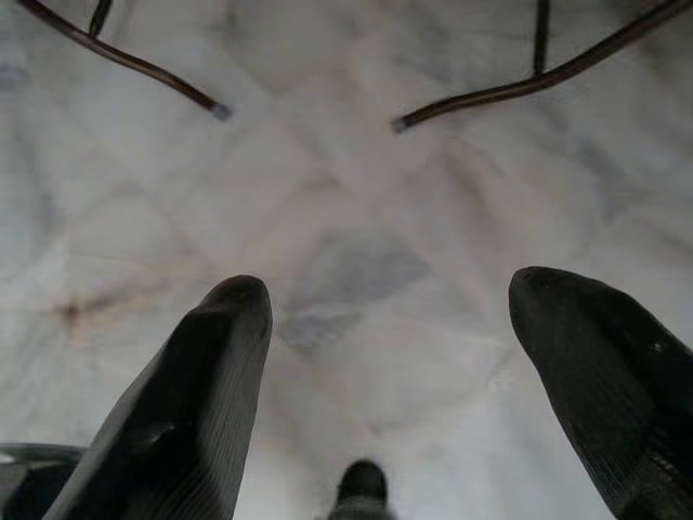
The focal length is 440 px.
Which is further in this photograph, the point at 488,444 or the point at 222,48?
the point at 222,48

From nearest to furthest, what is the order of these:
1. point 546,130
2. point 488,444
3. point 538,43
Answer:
point 488,444 < point 538,43 < point 546,130

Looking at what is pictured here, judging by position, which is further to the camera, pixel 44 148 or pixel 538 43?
pixel 44 148

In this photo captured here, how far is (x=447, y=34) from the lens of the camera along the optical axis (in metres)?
0.857

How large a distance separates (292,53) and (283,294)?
0.486 meters

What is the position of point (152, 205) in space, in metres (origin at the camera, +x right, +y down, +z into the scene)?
(-0.358, -0.096, 0.797)

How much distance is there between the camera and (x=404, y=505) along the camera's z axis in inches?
23.57

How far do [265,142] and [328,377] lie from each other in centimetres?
44.7

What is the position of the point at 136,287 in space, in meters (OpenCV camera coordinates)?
(-0.357, 0.051, 0.738)

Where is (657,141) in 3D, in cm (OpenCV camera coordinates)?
(58.7, -22.1, 82.0)

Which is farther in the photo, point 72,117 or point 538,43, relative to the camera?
point 72,117

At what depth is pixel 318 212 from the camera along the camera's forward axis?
0.774m

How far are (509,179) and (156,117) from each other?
2.231 ft

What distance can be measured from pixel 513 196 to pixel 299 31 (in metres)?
0.531

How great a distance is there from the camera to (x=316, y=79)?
84.2cm

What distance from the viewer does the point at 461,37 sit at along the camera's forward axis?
0.854m

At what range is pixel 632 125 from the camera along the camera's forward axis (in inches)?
32.53

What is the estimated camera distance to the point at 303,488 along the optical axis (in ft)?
2.015

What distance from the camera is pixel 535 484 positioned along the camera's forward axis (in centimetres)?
59.4

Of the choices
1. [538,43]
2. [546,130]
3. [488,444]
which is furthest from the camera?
[546,130]

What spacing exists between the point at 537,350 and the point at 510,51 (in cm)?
90.7

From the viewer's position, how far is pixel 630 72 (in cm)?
84.5

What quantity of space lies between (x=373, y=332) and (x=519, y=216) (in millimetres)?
349
